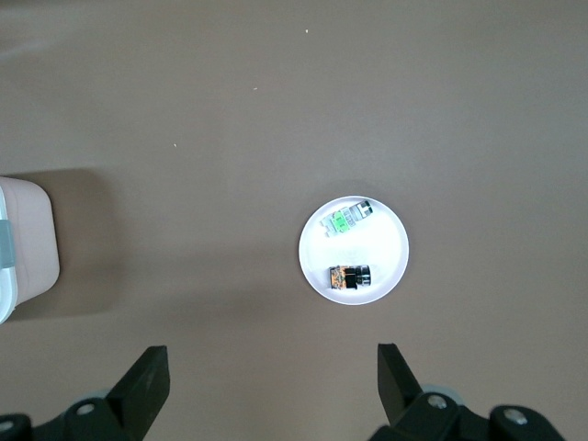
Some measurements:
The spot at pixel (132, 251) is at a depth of 62.4cm.
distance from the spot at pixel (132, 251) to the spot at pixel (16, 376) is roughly 32.2cm
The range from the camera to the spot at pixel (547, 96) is 58.8cm.
